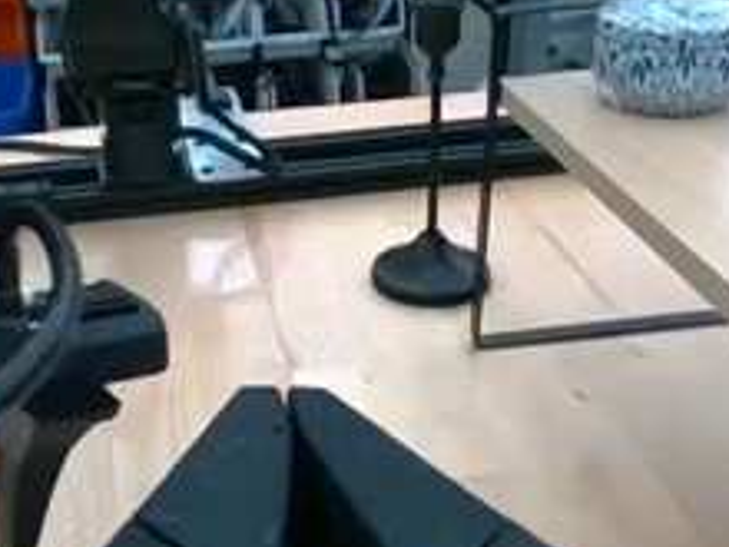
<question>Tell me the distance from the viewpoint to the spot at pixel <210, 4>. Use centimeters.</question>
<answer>227.8</answer>
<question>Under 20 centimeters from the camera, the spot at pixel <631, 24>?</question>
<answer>No.</answer>
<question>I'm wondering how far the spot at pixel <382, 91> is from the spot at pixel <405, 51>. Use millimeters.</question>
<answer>102</answer>
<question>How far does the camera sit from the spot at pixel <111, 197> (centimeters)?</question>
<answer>72.1</answer>
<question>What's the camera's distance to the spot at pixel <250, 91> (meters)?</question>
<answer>2.389</answer>
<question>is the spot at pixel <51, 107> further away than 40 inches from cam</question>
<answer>Yes.</answer>
